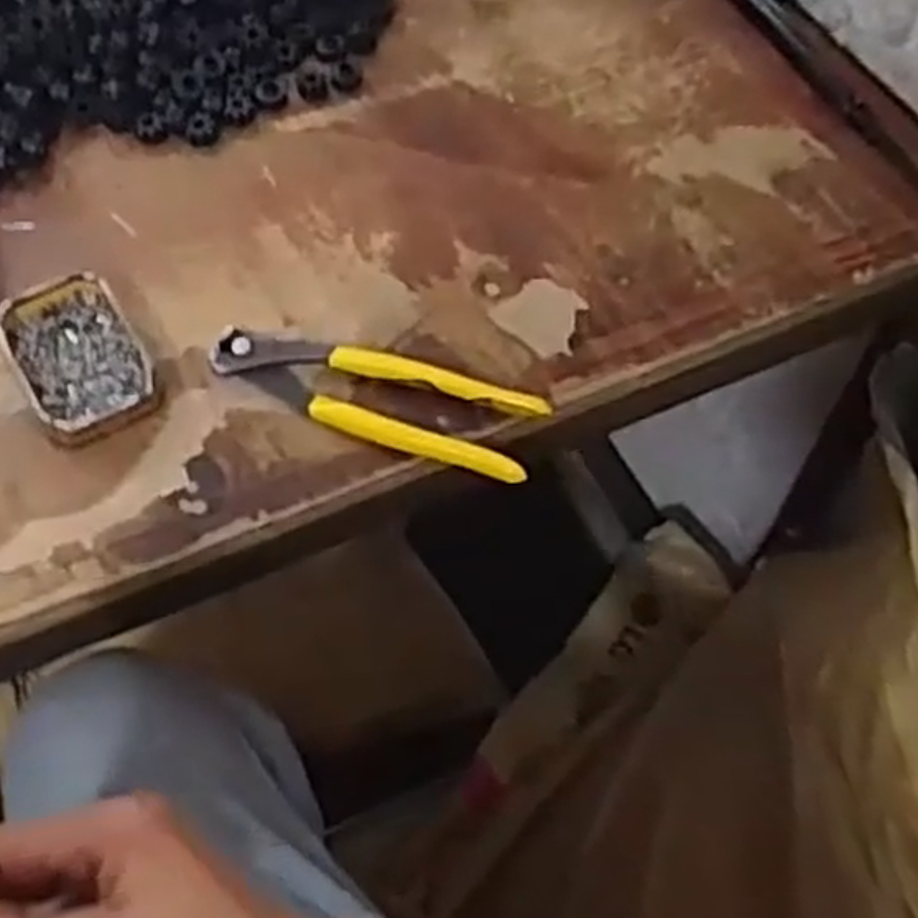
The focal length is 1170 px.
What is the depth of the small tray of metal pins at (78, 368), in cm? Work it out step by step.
Edge pixels: (42, 284), (110, 431)
True size across the line of sight ≈ 8.1 cm
Size in pixels = √((110 - 42)² + (431 - 284)²) = 162 px
Depth = focal length × true size / size in pixels = 1170 × 8.1 / 162 = 58.5 cm
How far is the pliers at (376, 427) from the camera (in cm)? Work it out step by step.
Edge pixels: (234, 328), (546, 417)
True size across the line of sight ≈ 16.0 cm
Size in pixels = √((546 - 234)² + (417 - 328)²) = 324 px
Depth = focal length × true size / size in pixels = 1170 × 16.0 / 324 = 57.8 cm
